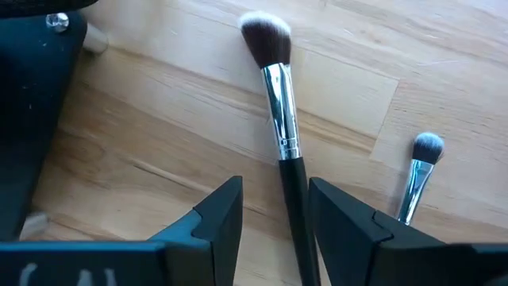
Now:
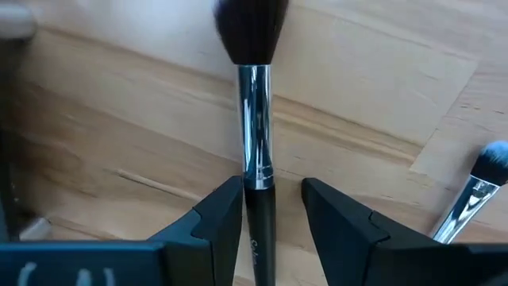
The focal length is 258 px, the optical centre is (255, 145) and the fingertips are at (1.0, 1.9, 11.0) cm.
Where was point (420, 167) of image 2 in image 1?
[376, 156]
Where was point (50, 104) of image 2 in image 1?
[95, 101]
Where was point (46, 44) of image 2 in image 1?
[110, 59]
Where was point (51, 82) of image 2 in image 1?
[104, 85]
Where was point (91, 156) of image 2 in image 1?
[115, 146]
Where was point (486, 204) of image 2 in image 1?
[426, 182]
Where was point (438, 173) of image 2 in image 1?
[389, 160]
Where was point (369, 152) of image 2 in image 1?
[339, 144]
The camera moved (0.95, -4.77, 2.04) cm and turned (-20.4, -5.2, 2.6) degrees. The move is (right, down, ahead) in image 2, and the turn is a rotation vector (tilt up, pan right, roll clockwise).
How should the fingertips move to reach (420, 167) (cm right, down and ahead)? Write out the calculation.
In image 1: (376, 156)
Lens distortion: small
Without the rotation = (376, 156) rotated by (20.4, 5.2, -2.6) degrees = (412, 53)
Shift in y = 53 − 167 = -114 px
Pixels from centre = 53 − 145 = -92 px
Depth = (focal length × move down − pixels from centre × move ahead) / shift = (258 × (-4.77) − (-92) × 2.04) / (-114) = (-1230.66 − (-187.68)) / (-114) = -1042.98 / (-114) = 9.1 cm
Right of the camera = (x − centre x) × depth / focal length = (420 − 255) × 9.1 / 258 = 5.8 cm
Down from the camera = (y − centre y) × depth / focal length = (167 − 145) × 9.1 / 258 = 0.8 cm
Offset = (right, down, depth) − fingertips = (5.8, 0.8, 9.1) − (1.0, 1.9, 11.0) = (4.8, -1.1, -1.9) cm
Between the fingers? maybe
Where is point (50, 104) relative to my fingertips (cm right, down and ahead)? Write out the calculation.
In image 1: (95, 101)
Lens distortion: small
Without the rotation = (95, 101) rotated by (20.4, 5.2, -2.6) degrees = (104, 9)
Shift in y = 9 − 104 = -95 px
Pixels from centre = 9 − 145 = -136 px
Depth = (focal length × move down − pixels from centre × move ahead) / shift = (258 × (-4.77) − (-136) × 2.04) / (-95) = (-1230.66 − (-277.44)) / (-95) = -953.22 / (-95) = 10.0 cm
Right of the camera ≈ -8.1 cm
Down from the camera ≈ -1.6 cm
Offset = (right, down, depth) − fingertips = (-8.1, -1.6, 10.0) − (1.0, 1.9, 11.0) = (-9.1, -3.5, -1.0) cm
Between the fingers? no
